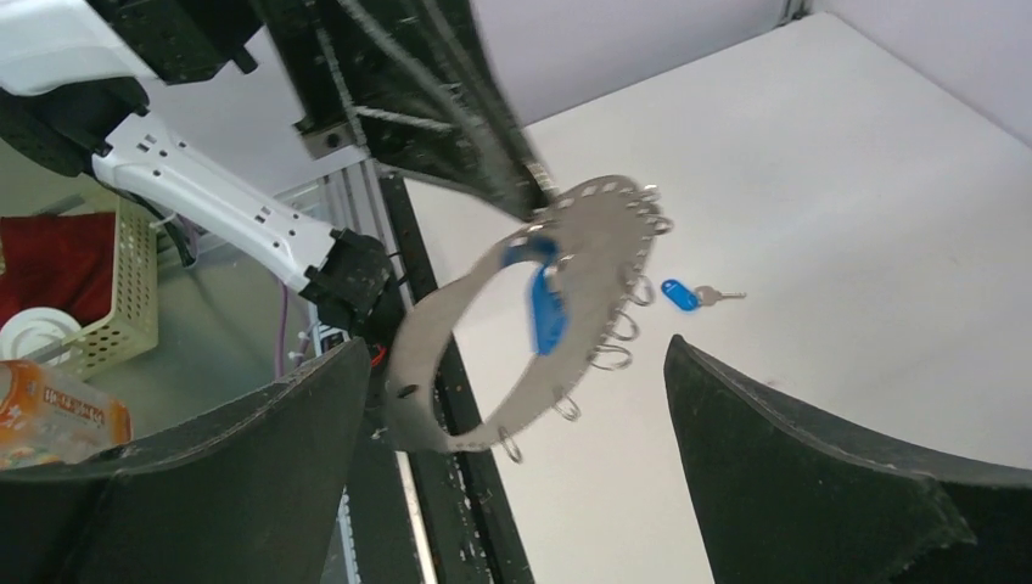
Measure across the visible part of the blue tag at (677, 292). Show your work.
Real size ~ 4.5 cm
Edges: (665, 281), (695, 308)
Apparent size = sqrt((695 - 665)**2 + (308 - 281)**2) = 40 px
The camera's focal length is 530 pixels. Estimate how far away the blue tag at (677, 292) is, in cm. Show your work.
Distance from the camera = focal length * real size / apparent size = 530 * 4.5 / 40 = 59.6 cm
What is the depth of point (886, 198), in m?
0.605
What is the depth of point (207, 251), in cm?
77.0
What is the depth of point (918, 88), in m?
0.687
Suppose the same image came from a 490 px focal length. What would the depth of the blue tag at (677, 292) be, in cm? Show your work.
Distance from the camera = focal length * real size / apparent size = 490 * 4.5 / 40 = 55.1 cm
